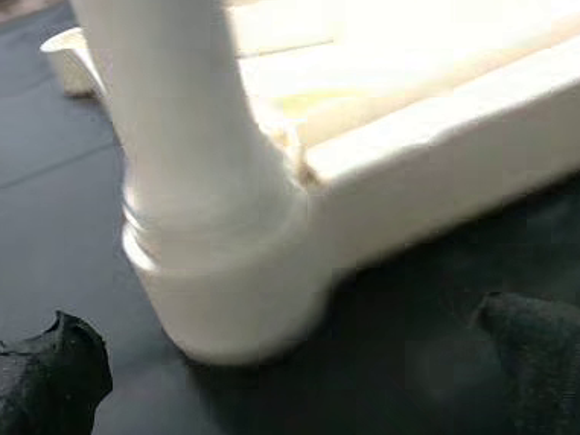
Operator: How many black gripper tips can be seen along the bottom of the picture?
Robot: There are two black gripper tips.
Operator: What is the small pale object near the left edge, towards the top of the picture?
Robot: It is a pale, rounded object that looks like a roll of tape.
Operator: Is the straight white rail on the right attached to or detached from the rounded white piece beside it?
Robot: Attached
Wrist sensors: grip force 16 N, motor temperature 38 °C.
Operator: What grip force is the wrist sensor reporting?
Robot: 16 N
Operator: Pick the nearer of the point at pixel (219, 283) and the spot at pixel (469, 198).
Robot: Measured from the camera, the closer of the point at pixel (219, 283) and the spot at pixel (469, 198) is the point at pixel (219, 283).
